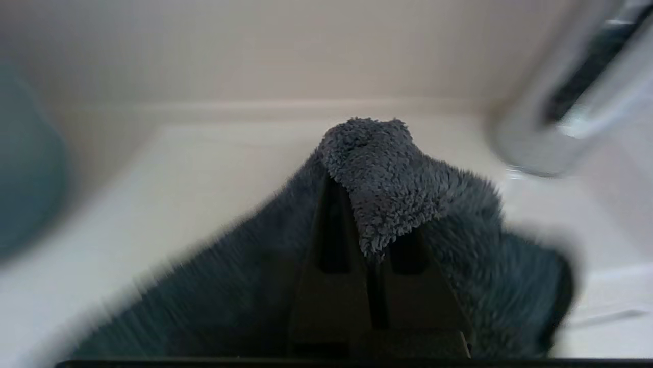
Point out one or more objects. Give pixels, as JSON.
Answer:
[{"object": "tap", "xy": [571, 101]}, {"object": "towel", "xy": [397, 204]}]

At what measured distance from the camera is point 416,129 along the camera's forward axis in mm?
213

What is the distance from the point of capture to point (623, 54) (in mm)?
144

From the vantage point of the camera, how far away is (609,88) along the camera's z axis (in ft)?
0.50
